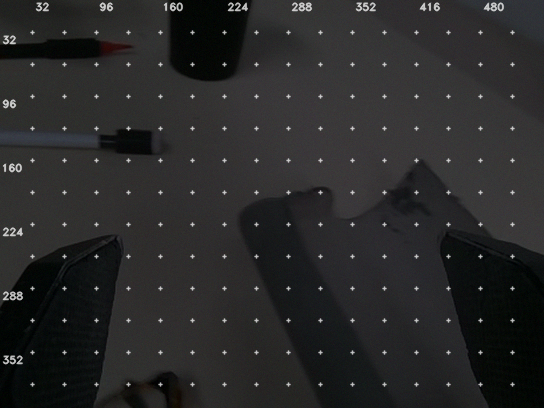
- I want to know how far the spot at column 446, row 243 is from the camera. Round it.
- 10 cm
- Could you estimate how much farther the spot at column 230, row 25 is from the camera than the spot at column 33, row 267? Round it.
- 29 cm
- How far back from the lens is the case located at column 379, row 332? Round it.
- 22 cm
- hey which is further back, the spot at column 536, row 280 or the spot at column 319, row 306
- the spot at column 319, row 306
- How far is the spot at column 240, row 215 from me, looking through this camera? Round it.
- 25 cm
